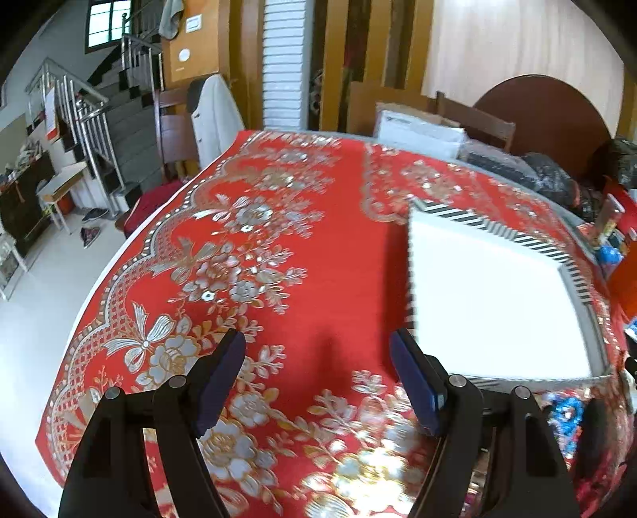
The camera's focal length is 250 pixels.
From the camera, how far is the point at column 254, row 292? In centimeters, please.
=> approx. 22.3 cm
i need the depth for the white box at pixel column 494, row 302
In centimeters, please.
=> approx. 22.4 cm
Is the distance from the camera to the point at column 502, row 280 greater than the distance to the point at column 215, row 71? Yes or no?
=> no
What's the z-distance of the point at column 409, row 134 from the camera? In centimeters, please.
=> approx. 59.6 cm
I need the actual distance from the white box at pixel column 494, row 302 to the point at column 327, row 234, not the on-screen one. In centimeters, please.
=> approx. 21.3 cm
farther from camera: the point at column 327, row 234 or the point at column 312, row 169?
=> the point at column 312, row 169
